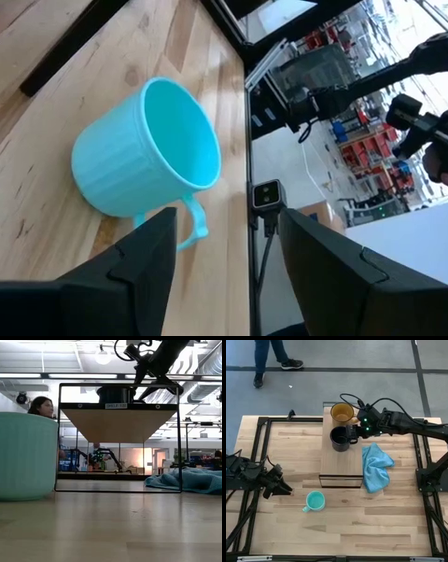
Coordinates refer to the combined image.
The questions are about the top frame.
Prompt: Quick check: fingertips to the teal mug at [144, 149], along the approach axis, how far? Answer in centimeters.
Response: Approximately 8.4 centimeters.

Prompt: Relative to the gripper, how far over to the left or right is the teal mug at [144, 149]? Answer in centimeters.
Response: About 4.9 centimeters to the left.

